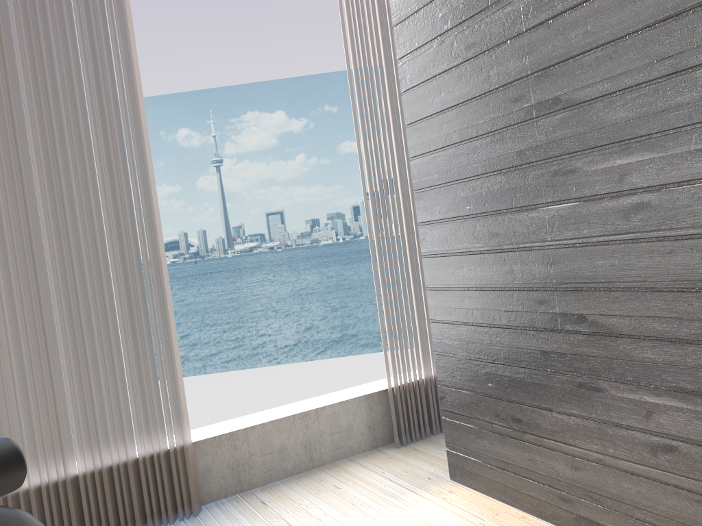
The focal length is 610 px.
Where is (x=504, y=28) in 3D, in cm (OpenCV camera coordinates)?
(47, -71, 184)

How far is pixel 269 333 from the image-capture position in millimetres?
31749

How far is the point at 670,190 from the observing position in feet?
4.77

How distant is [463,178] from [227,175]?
30.5m

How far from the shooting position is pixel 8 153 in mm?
2113

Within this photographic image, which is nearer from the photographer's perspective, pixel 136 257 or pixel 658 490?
pixel 658 490

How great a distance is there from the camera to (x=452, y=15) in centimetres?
203

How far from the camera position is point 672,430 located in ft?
5.02

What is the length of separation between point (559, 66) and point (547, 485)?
1283 mm

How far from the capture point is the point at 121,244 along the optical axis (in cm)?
228

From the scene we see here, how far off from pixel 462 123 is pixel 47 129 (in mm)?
1451

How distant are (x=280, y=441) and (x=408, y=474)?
22.3 inches

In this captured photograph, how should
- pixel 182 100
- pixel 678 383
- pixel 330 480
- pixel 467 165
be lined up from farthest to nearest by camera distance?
pixel 182 100
pixel 330 480
pixel 467 165
pixel 678 383

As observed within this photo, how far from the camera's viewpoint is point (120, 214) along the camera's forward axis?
2256 millimetres

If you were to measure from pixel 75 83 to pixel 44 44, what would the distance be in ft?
0.53

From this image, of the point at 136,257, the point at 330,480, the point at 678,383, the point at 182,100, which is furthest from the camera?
the point at 182,100

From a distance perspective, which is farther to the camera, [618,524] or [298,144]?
[298,144]

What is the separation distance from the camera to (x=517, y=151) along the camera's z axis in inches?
73.2

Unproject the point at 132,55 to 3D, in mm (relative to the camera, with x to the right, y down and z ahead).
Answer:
(-825, -783, 2296)

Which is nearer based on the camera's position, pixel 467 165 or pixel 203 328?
pixel 467 165

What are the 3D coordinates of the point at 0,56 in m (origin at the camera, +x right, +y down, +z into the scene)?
(-1.21, -0.71, 2.09)

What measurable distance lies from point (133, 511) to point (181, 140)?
102 ft

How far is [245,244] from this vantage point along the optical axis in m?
31.6
